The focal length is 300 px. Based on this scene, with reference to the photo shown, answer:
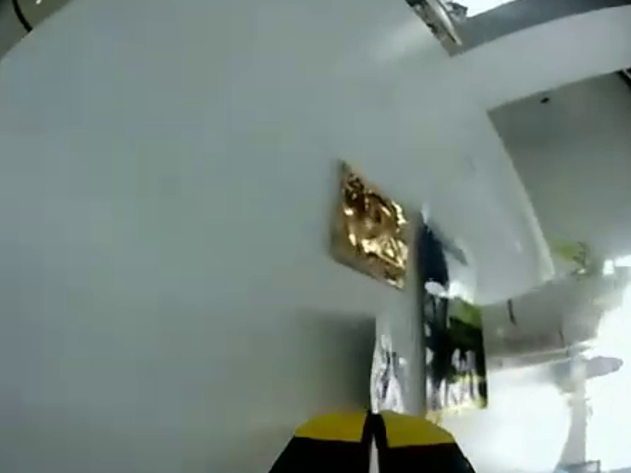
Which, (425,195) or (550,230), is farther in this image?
(550,230)

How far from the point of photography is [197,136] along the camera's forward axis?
11.9 cm

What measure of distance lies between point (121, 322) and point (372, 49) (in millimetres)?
336

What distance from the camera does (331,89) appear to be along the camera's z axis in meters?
0.201

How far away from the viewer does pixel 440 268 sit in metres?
0.215

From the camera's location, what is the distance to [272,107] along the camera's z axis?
0.508 feet

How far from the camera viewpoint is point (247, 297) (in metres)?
0.113

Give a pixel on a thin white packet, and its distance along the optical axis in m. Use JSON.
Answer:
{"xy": [392, 361], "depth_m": 0.151}

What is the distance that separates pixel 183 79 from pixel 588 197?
2.974 meters

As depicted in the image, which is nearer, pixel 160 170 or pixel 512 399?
pixel 160 170

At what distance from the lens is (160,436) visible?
0.072 metres

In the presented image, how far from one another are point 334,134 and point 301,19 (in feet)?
0.408

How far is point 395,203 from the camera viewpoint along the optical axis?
0.208 metres

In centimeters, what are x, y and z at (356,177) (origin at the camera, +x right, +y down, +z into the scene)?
(2.5, -3.7, 18.3)

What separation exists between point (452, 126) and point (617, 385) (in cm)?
244.0

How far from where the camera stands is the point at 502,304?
0.802ft

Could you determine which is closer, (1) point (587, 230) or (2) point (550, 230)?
(1) point (587, 230)

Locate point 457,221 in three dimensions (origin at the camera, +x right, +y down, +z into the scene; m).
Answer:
(0.149, -0.018, 0.294)
